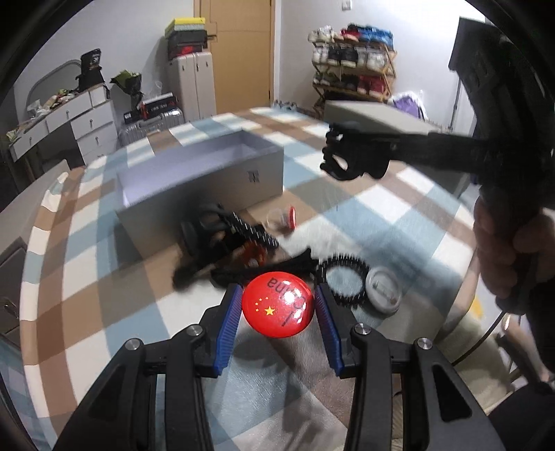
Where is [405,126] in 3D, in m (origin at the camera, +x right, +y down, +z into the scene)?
(0.322, -0.255, 0.428)

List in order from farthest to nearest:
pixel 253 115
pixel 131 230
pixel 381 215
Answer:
pixel 253 115 → pixel 381 215 → pixel 131 230

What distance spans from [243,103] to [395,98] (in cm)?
162.0

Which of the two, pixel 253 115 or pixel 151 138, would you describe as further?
pixel 253 115

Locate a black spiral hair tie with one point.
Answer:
(344, 274)

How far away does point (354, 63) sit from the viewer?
1.105 metres

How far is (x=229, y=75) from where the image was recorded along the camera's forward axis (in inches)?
70.61

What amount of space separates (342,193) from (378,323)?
0.568 ft

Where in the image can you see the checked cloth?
(115, 274)

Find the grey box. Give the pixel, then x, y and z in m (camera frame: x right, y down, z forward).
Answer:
(205, 184), at (-0.066, -0.038, 0.187)

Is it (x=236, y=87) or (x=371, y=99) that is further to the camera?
(x=236, y=87)

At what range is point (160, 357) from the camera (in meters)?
0.061

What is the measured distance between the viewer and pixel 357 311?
153mm

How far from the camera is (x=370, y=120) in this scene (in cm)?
44.5

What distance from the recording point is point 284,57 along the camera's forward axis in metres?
1.861

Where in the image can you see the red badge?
(278,304)

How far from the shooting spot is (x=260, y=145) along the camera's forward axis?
0.839 feet

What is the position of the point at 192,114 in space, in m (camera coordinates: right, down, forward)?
(-0.654, -0.869, 1.409)

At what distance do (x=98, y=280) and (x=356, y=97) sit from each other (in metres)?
1.763

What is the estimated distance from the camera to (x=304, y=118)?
0.538 meters

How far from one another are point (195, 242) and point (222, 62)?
7.514ft
